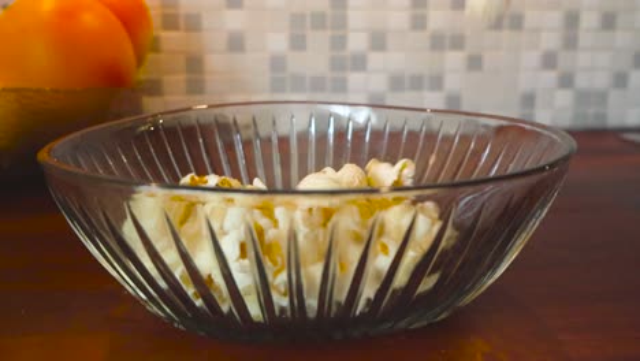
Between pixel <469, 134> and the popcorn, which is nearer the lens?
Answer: The popcorn, I think.
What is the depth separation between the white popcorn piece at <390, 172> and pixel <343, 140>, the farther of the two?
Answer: Estimated 93 mm.
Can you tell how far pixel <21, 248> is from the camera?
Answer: I'd estimate 570 mm.
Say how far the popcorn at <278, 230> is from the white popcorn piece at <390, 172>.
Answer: Close to 111 mm.
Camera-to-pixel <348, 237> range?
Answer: Roughly 424 mm from the viewpoint.
